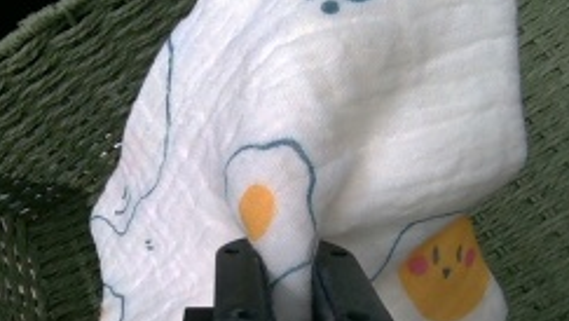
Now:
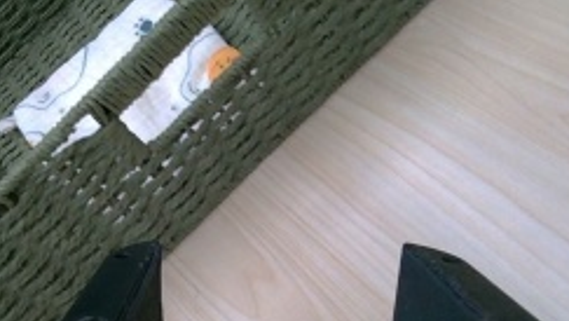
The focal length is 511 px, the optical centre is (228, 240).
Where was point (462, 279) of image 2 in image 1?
on the gripper
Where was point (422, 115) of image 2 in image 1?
out of view
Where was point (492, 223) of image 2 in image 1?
out of view
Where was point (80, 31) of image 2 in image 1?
hidden
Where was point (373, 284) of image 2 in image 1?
out of view
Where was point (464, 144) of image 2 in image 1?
out of view
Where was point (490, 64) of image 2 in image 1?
out of view
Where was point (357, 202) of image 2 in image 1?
out of view
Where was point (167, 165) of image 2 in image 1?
out of view
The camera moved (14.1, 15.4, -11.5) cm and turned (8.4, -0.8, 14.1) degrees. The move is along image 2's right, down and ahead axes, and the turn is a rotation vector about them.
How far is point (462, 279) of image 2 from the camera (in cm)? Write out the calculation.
In image 1: it moves with the camera, so can't triangulate
Depth ≈ 8.4 cm
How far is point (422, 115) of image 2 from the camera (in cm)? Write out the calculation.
In image 1: out of view, so can't triangulate
Depth ≈ 28.6 cm
